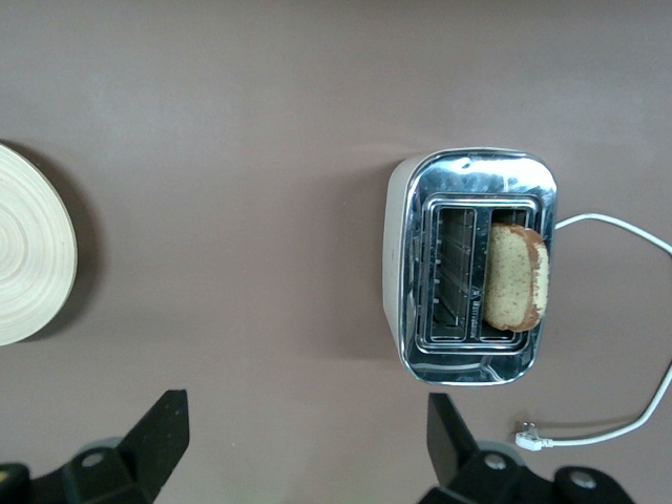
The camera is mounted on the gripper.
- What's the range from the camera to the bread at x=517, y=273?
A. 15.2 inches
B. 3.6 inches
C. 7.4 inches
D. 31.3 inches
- A.
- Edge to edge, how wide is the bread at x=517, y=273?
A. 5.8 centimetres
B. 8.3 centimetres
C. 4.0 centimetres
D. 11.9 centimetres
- A.
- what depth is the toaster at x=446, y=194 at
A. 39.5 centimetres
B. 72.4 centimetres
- A.
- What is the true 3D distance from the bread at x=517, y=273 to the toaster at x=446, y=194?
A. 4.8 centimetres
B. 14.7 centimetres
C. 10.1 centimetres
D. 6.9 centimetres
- C.
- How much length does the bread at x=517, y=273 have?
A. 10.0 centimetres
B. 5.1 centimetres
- A.
